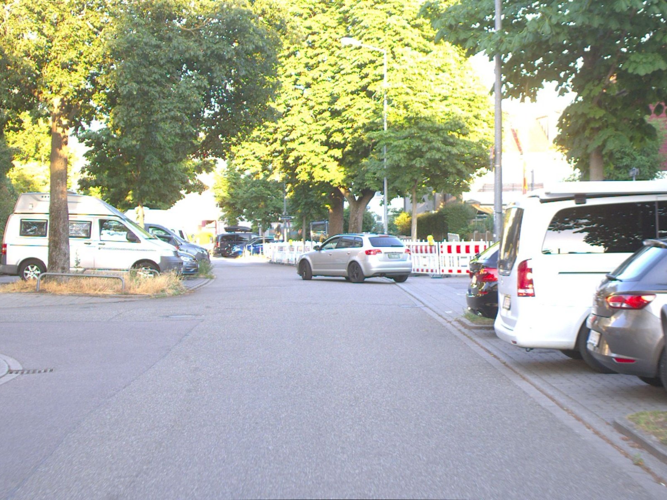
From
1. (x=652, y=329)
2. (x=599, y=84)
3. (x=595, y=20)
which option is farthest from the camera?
(x=599, y=84)

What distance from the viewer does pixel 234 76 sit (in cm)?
3273

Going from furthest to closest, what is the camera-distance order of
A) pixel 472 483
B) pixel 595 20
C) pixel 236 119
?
1. pixel 236 119
2. pixel 595 20
3. pixel 472 483

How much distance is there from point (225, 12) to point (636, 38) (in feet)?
41.0

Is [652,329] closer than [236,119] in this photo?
Yes

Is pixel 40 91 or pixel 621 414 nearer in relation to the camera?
pixel 621 414

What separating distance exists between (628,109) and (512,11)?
2470 millimetres

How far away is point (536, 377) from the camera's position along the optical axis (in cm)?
1468

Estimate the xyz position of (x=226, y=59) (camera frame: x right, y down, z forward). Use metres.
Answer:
(-2.51, -4.45, 33.53)

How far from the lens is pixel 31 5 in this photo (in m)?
31.4

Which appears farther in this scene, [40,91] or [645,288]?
[40,91]

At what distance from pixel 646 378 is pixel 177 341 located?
30.6ft

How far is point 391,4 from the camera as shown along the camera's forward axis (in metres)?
65.5

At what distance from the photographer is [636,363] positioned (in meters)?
11.7

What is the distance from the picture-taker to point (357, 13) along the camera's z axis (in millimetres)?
67418

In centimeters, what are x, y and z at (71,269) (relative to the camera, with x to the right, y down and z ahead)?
(-642, 48, 3508)

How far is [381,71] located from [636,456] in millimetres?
55917

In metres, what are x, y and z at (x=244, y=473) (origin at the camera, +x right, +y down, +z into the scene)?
(-0.55, 1.39, 8.92)

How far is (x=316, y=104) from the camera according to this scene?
72003mm

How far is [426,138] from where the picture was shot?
52.7m

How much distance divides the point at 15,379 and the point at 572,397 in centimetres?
618

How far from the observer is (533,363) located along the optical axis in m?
16.1

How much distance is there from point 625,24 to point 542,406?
8.84m
